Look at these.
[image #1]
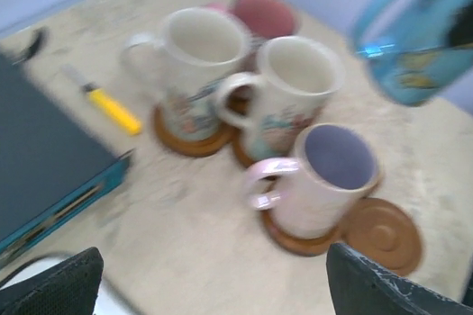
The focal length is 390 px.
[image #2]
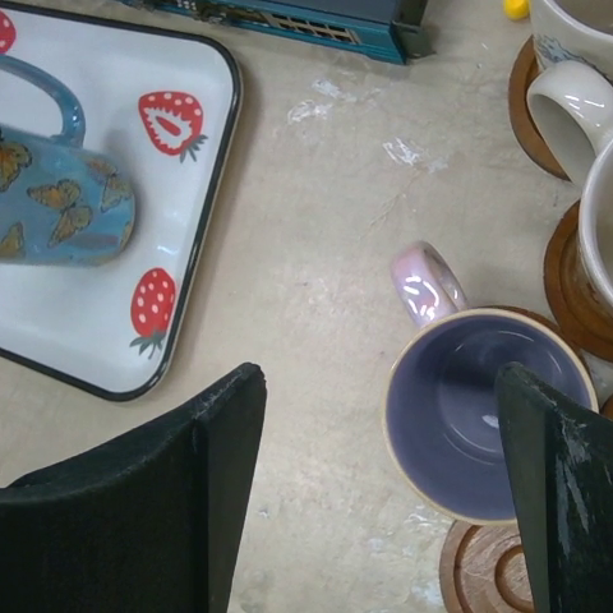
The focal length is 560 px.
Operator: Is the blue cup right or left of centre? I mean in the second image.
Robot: left
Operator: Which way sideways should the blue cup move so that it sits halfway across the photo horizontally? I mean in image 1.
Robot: left
